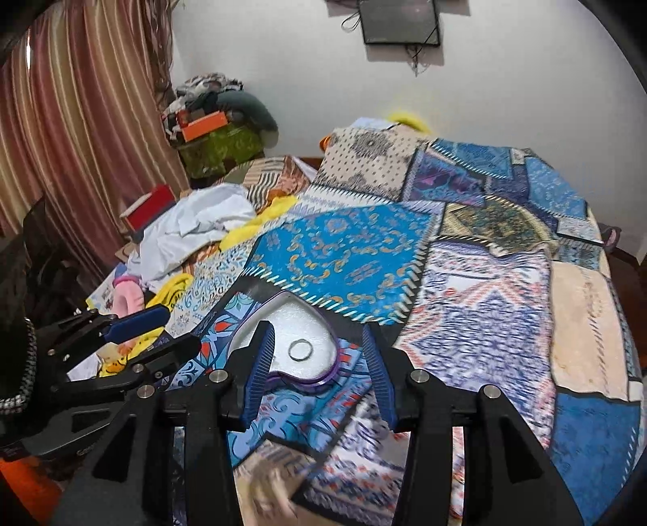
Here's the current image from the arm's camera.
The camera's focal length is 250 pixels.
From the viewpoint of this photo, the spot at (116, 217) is 125.6 cm away.
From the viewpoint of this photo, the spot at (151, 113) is 121.9 cm away.
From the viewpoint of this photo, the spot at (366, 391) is 17.4 cm away.
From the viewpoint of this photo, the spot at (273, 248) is 32.7 cm away.
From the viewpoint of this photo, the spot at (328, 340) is 21.6 cm away.
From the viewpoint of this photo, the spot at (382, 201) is 50.9 cm away.
